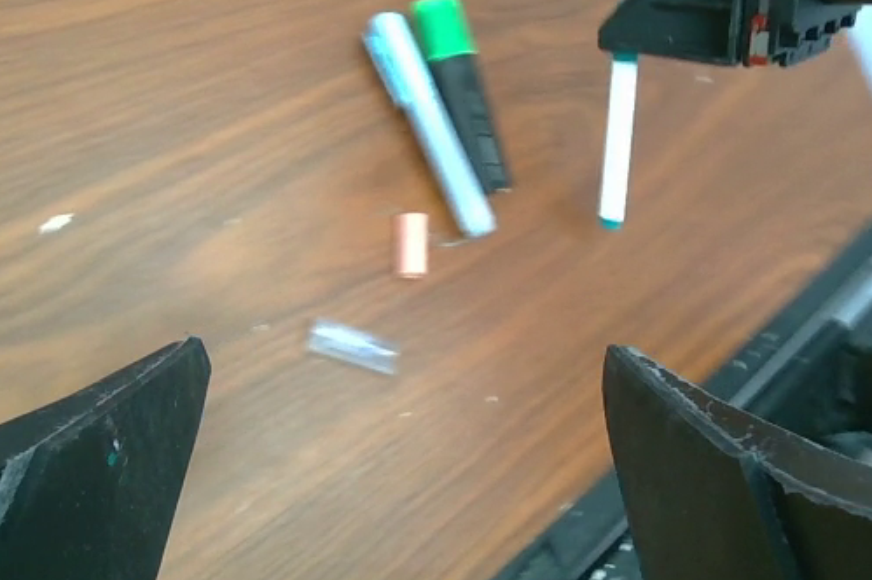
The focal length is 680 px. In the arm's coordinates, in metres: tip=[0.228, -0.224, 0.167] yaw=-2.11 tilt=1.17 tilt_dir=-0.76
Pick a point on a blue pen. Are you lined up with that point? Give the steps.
Blue pen: pixel (387, 37)
Where the gripper would land if lowered vertically: (237, 396)
Offset right in the image ≈ 0.052 m
Offset up in the image ≈ 0.170 m
Image right, in the arm's axes = (cos(yaw), sin(yaw)) = (cos(-2.11), sin(-2.11)) = (-0.513, -0.858)
Image up, in the arm's axes = (-sin(yaw), cos(yaw)) = (0.858, -0.513)
Move = offset right × image right + offset up × image up = 0.052 × (-0.513, -0.858) + 0.170 × (0.858, -0.513) = (0.119, -0.132) m
Target = tip + move = (0.228, -0.224) + (0.119, -0.132) = (0.347, -0.356) m
Distance to move = √(0.119² + (-0.132)²) = 0.178 m
Lined up (within 0.02 m)? 0.178 ≥ 0.02, so no
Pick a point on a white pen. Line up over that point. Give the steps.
White pen: pixel (624, 67)
Where the gripper would land if lowered vertically: (237, 396)
Offset right in the image ≈ 0.163 m
Offset up in the image ≈ 0.163 m
Image right, in the arm's axes = (cos(yaw), sin(yaw)) = (cos(-2.11), sin(-2.11)) = (-0.513, -0.858)
Image up, in the arm's axes = (-sin(yaw), cos(yaw)) = (0.858, -0.513)
Move = offset right × image right + offset up × image up = 0.163 × (-0.513, -0.858) + 0.163 × (0.858, -0.513) = (0.056, -0.223) m
Target = tip + move = (0.228, -0.224) + (0.056, -0.223) = (0.284, -0.447) m
Distance to move = √(0.056² + (-0.223)²) = 0.230 m
Lined up before the move (within 0.02 m)? 0.230 ≥ 0.02, so no
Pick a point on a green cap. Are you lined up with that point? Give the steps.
Green cap: pixel (446, 37)
Where the gripper would land if lowered vertically: (237, 396)
Offset right in the image ≈ 0.087 m
Offset up in the image ≈ 0.182 m
Image right, in the arm's axes = (cos(yaw), sin(yaw)) = (cos(-2.11), sin(-2.11)) = (-0.513, -0.858)
Image up, in the arm's axes = (-sin(yaw), cos(yaw)) = (0.858, -0.513)
Move = offset right × image right + offset up × image up = 0.087 × (-0.513, -0.858) + 0.182 × (0.858, -0.513) = (0.112, -0.168) m
Target = tip + move = (0.228, -0.224) + (0.112, -0.168) = (0.340, -0.392) m
Distance to move = √(0.112² + (-0.168)²) = 0.202 m
Lined up (within 0.02 m)? 0.202 ≥ 0.02, so no
